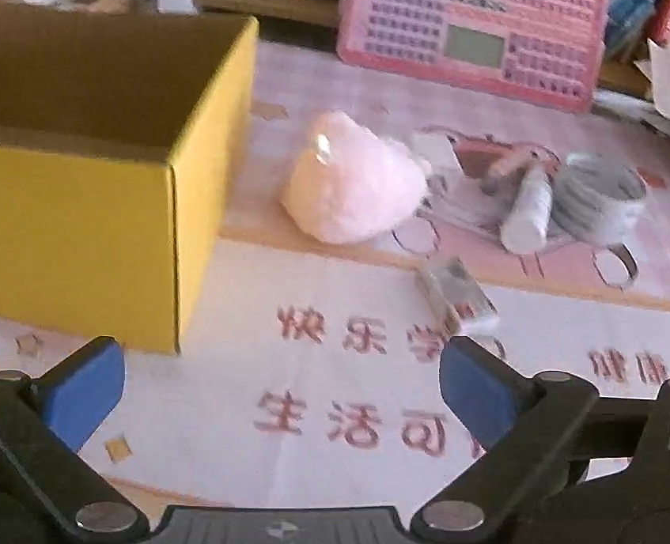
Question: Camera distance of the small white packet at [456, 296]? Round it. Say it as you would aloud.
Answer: thirty-six centimetres

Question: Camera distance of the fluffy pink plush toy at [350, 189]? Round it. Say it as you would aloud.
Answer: thirty-six centimetres

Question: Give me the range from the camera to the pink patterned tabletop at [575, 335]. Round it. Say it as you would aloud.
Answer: thirty-seven centimetres

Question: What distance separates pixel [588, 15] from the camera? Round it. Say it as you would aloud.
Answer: sixty-two centimetres

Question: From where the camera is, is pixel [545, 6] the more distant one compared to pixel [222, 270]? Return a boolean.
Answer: true

